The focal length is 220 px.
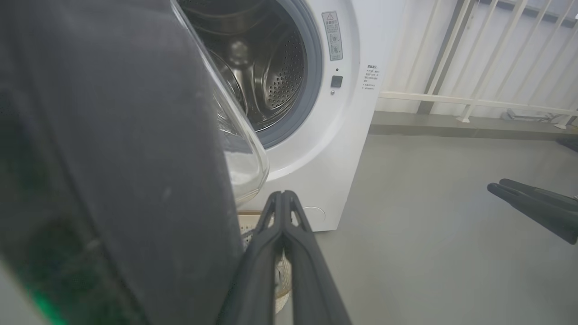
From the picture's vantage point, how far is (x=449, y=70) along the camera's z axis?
1294mm

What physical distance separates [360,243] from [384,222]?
13.7 centimetres

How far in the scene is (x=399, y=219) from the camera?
760 millimetres

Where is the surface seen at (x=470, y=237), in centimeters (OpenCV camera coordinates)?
(59.4, 26.5, 71.4)

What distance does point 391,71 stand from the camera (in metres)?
1.294

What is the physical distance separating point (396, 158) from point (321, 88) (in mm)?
820

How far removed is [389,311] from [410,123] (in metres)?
1.108

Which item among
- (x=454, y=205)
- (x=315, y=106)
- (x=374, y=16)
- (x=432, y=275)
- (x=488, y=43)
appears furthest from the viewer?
(x=488, y=43)

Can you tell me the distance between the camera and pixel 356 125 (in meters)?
0.483

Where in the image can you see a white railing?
[474, 99]

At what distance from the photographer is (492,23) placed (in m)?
1.099

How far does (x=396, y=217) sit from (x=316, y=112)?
0.524 m

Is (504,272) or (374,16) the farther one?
(504,272)

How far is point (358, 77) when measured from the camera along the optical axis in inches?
16.71

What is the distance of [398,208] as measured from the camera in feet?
2.644

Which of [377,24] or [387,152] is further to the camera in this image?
[387,152]

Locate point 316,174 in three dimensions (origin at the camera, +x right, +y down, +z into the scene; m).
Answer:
(0.070, 0.046, 0.546)

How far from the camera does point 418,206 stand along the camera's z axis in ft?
2.684
